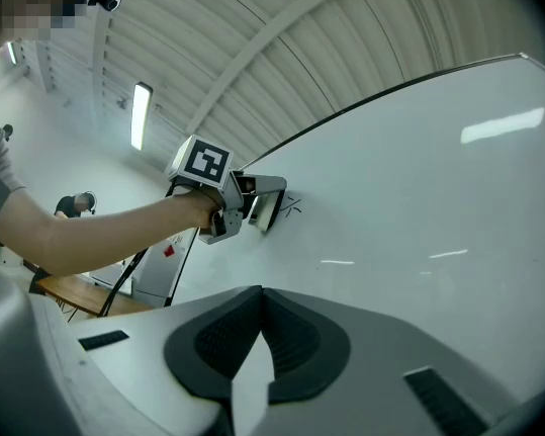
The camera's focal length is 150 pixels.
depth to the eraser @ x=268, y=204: 29.9 cm.
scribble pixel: x=293, y=204
